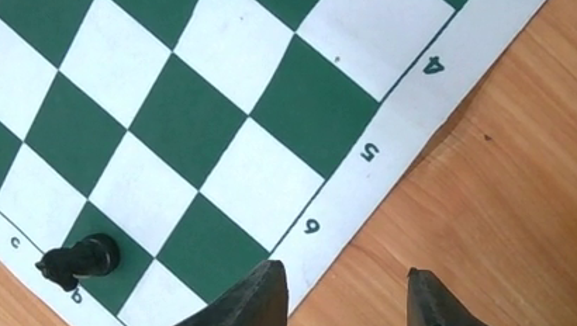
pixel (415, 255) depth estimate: 0.207 m.
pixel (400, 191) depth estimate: 0.205 m.
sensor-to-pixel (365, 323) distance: 0.220 m.
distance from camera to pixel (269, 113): 0.218 m.
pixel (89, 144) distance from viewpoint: 0.253 m.
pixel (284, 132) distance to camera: 0.217 m.
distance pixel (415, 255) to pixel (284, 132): 0.063 m.
